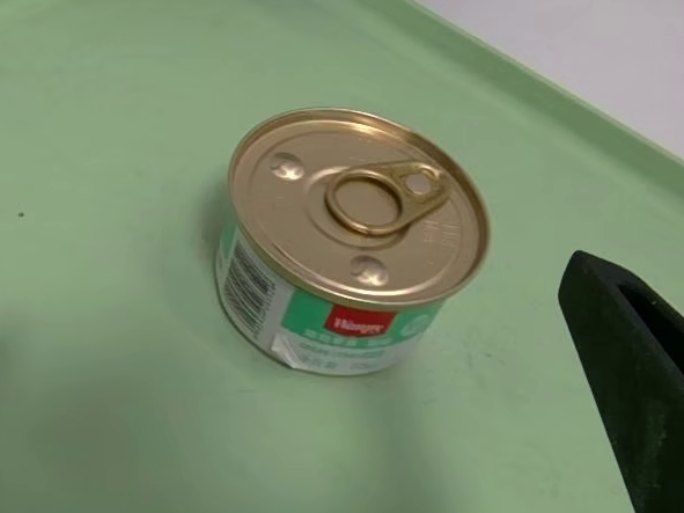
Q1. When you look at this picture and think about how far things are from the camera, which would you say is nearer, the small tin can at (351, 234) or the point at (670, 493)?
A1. In the comparison between the small tin can at (351, 234) and the point at (670, 493), the closer to the camera is the point at (670, 493).

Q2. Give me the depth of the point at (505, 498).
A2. Along the camera's viewing axis, the point at (505, 498) is 0.188m out.

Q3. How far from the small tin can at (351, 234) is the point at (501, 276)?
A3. A straight line from the point at (501, 276) to the small tin can at (351, 234) would be 0.072m long.

